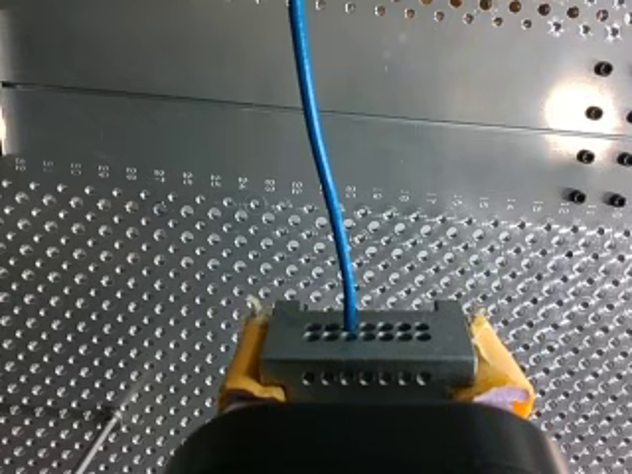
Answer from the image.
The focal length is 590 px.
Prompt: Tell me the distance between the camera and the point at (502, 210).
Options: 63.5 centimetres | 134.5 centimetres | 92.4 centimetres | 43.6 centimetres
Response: 43.6 centimetres

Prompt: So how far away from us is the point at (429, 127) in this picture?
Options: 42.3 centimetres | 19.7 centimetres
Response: 42.3 centimetres

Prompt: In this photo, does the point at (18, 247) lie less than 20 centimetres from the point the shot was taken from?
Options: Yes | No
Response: No

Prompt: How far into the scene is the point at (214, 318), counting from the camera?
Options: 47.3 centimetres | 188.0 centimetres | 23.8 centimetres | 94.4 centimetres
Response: 47.3 centimetres

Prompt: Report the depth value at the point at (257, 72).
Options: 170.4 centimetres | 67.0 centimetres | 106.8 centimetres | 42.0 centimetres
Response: 42.0 centimetres

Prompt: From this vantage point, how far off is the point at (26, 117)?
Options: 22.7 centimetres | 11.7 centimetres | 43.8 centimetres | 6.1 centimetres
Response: 43.8 centimetres

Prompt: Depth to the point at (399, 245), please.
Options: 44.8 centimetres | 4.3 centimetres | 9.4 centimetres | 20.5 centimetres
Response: 44.8 centimetres

